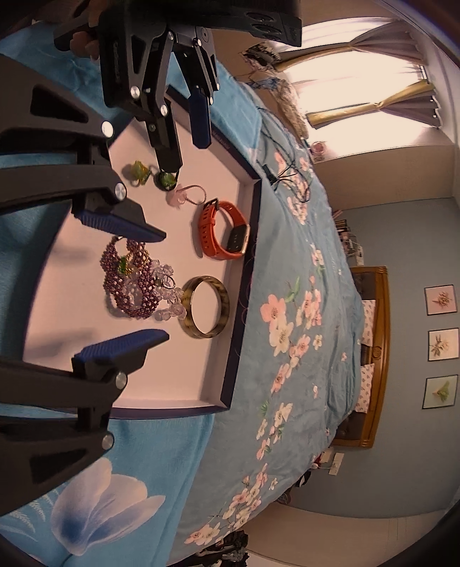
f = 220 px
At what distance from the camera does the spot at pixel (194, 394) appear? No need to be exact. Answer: 202 mm
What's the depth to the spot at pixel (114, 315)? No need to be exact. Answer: 150 mm
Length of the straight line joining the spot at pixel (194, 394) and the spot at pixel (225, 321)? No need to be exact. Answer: 85 mm
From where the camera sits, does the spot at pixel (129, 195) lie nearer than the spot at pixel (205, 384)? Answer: yes
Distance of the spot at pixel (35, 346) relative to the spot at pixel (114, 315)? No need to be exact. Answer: 66 mm
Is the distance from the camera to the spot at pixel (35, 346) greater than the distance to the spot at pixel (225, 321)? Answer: no
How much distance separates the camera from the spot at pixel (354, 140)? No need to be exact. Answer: 1671 mm
